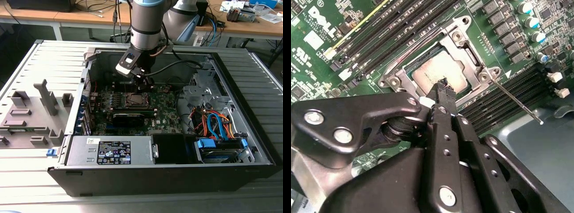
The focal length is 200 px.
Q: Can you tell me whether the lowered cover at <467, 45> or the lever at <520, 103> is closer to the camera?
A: the lever
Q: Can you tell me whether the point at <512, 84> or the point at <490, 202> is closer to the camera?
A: the point at <490, 202>
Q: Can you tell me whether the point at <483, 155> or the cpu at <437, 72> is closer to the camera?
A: the point at <483, 155>
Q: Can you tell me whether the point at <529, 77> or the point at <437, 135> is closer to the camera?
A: the point at <437, 135>
